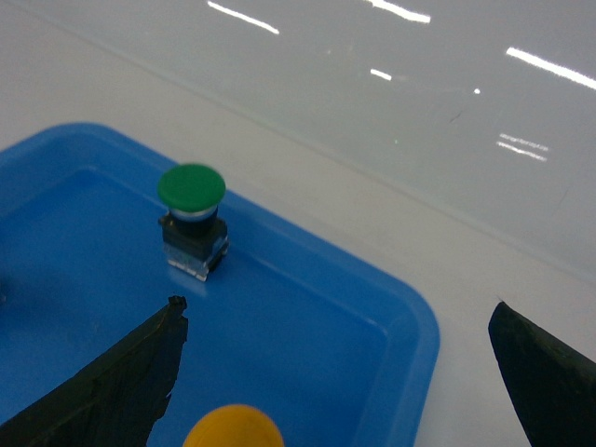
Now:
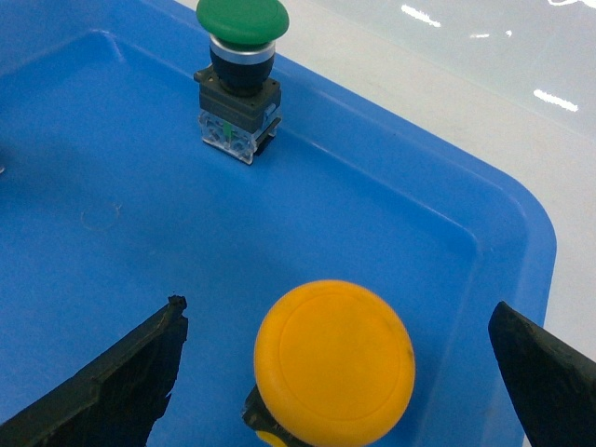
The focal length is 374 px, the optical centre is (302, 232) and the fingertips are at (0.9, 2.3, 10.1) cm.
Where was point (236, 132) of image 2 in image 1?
[191, 259]
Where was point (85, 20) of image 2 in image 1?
[76, 162]
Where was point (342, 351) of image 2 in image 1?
out of view
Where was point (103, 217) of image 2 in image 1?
[84, 335]
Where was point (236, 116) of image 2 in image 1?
[190, 250]
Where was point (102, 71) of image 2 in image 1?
[89, 202]
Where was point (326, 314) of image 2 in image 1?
[227, 432]
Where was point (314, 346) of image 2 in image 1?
out of view
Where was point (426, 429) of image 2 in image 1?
out of view
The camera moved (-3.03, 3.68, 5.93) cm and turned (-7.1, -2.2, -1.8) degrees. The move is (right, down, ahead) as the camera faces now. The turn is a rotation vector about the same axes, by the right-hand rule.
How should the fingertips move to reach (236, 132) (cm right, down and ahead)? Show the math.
Same point in image 1: (191, 259)
Lens distortion: small
Corrected for the turn = (191, 259) rotated by (7.1, 2.2, 1.8) degrees = (206, 209)
Shift in y = 209 - 132 = 77 px
Pixels from centre = 209 - 232 = -23 px
Depth = (focal length × move down - pixels from centre × move ahead) / shift = (374 × 3.68 - (-23) × 5.93) / 77 = (1376.32 - (-136.39)) / 77 = 1512.71 / 77 = 19.6 cm
Right of the camera = (x - centre x) × depth / focal length = (236 - 302) × 19.6 / 374 = -3.5 cm
Down from the camera = (y - centre y) × depth / focal length = (132 - 232) × 19.6 / 374 = -5.2 cm
From the fingertips = (right, down, depth) - fingertips = (-3.5, -5.2, 19.6) - (0.9, 2.3, 10.1) = (-4.4, -7.5, 9.5) cm
Between the fingers? no
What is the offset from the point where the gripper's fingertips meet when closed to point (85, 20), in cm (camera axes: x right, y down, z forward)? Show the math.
Same point in image 1: (76, 162)
Lens distortion: small
Corrected for the turn = (76, 162) rotated by (7.1, 2.2, 1.8) degrees = (91, 108)
Shift in y = 108 - 20 = 88 px
Pixels from centre = 108 - 232 = -124 px
Depth = (focal length × move down - pixels from centre × move ahead) / shift = (374 × 3.68 - (-124) × 5.93) / 88 = (1376.32 - (-735.32)) / 88 = 2111.64 / 88 = 24.0 cm
Right of the camera ≈ -14.0 cm
Down from the camera ≈ -13.7 cm
From the fingertips = (right, down, depth) - fingertips = (-14.0, -13.7, 24.0) - (0.9, 2.3, 10.1) = (-14.9, -16.0, 13.9) cm
Between the fingers? no
